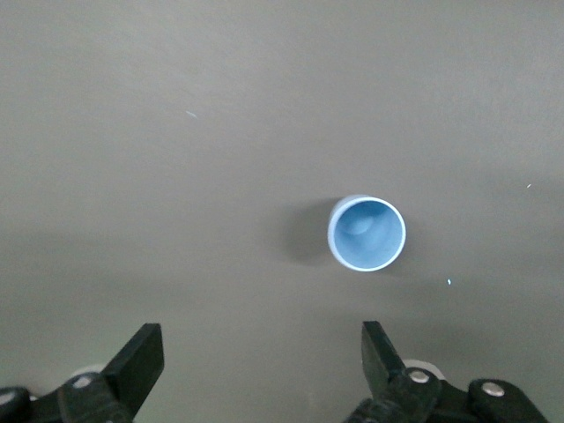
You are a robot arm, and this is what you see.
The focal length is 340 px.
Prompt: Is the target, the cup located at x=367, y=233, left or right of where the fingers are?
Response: Aligning the TCP with the cup located at x=367, y=233 requires a shift to the right.

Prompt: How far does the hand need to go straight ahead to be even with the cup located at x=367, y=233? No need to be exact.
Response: Only counting the approach direction, the cup located at x=367, y=233 is forward of the fingertip plane by 0.28 metres.

